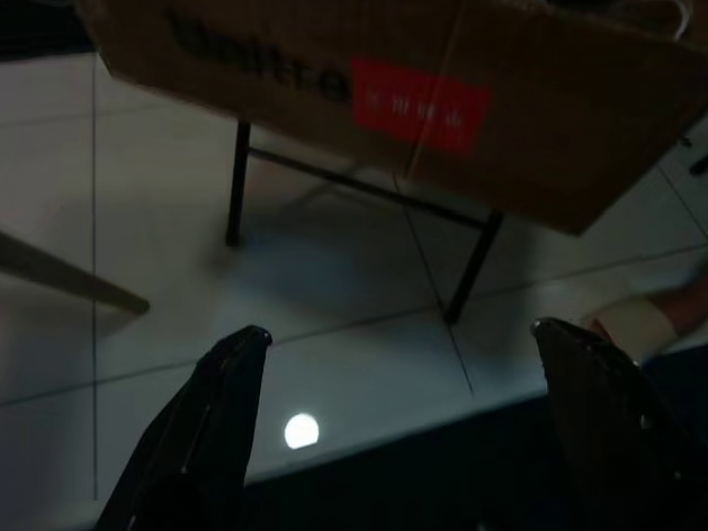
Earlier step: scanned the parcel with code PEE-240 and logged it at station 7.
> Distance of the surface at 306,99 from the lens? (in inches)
approx. 15.3 inches
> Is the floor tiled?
Yes, the floor has light-coloured tiles.
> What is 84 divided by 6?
14
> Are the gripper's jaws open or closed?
Open
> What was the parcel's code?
The parcel's code was PEE-240.
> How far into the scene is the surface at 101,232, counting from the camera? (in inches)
approx. 32.7 inches
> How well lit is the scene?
Dim and dark
